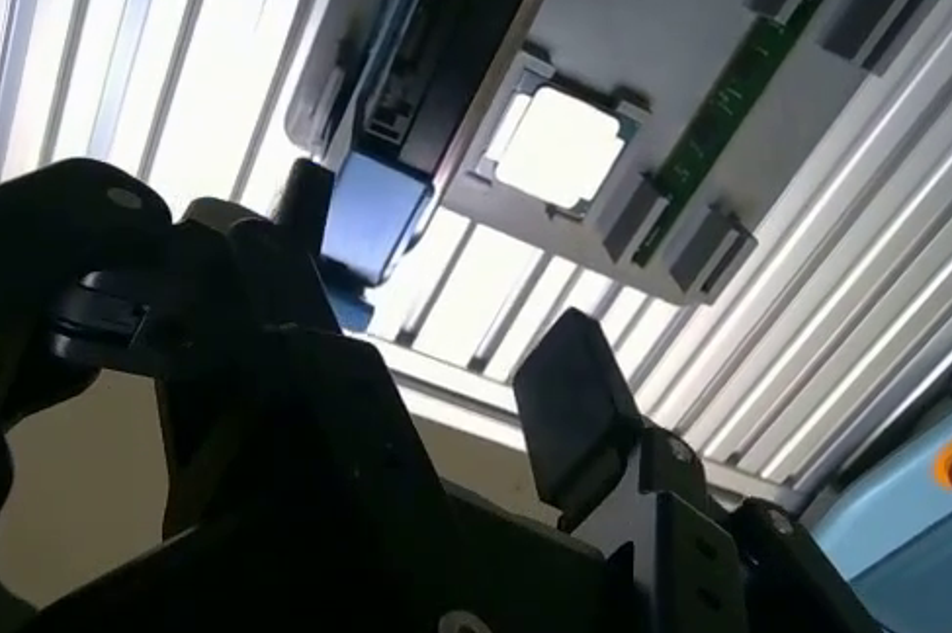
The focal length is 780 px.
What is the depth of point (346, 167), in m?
0.166
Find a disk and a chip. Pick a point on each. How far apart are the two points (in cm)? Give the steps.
Disk: pixel (454, 10), depth ≈ 15.4 cm
Chip: pixel (562, 145), depth ≈ 30.1 cm
Difference across the image ≈ 5.0 cm
Depth difference = 30.1 − 15.4 = 14.7 cm
Total distance = √(difference across the image² + depth difference²) = √(5.0² + 14.7²) = 15.5 cm
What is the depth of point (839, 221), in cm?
34.5
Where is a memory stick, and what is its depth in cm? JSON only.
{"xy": [747, 81], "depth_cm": 28.6}
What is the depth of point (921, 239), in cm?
35.1
